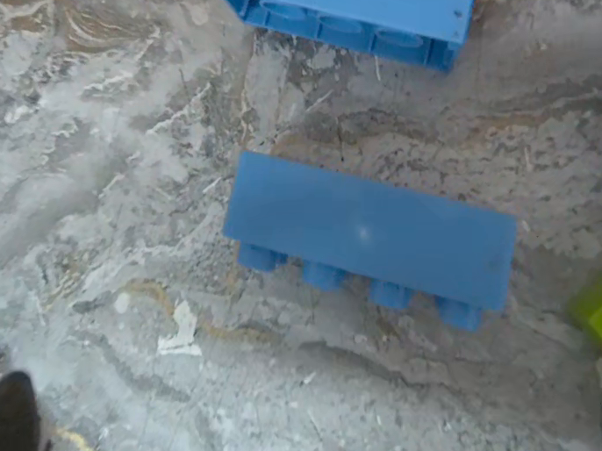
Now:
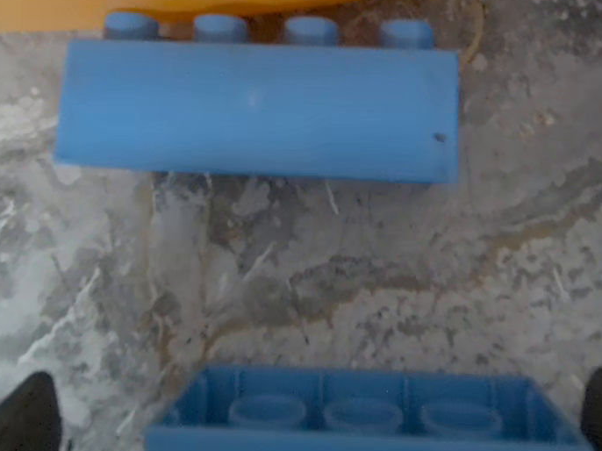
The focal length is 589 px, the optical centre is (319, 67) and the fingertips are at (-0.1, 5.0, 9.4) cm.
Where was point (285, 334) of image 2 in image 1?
[328, 151]
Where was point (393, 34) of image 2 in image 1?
out of view
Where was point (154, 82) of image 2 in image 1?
out of view
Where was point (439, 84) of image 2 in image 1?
out of view
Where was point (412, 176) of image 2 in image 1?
[435, 36]
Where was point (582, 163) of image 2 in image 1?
[560, 80]
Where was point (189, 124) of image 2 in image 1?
out of view
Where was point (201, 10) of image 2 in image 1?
out of view
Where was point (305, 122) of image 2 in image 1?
out of view
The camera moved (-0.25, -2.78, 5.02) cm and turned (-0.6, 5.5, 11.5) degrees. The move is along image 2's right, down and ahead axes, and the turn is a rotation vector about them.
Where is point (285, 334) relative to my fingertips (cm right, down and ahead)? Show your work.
Same point in image 1: (328, 151)
Lens distortion: small
Without the rotation = (328, 151) rotated by (0.6, -5.5, -11.5) degrees = (288, 147)
Shift in y = 147 - 334 = -187 px
Pixels from centre = 147 - 67 = 80 px
Depth = (focal length · move down - pixels from centre · move ahead) / shift = (589 · (-2.78) - 80 · 5.02) / (-187) = (-1637.42 - 401.6) / (-187) = -2039.02 / (-187) = 10.9 cm
Right of the camera ≈ -0.6 cm
Down from the camera ≈ 4.6 cm
From the fingertips = (right, down, depth) - fingertips = (-0.6, 4.6, 10.9) - (-0.1, 5.0, 9.4) = (-0.5, -0.4, 1.5) cm
Is that point where the fingertips would close? no
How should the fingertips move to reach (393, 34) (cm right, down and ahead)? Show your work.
Same point in image 1: out of view, so can't triangulate
Estimated depth ≈ 9.6 cm
Right of the camera = (x - centre x) · depth / focal length = (393 - 319) · 9.6 / 589 = 1.2 cm
Down from the camera = (y - centre y) · depth / focal length = (34 - 67) · 9.6 / 589 = -0.5 cm
From the fingertips = (right, down, depth) - fingertips = (1.2, -0.5, 9.6) - (-0.1, 5.0, 9.4) = (1.3, -5.5, 0.2) cm
Is that point where the fingertips would close? no
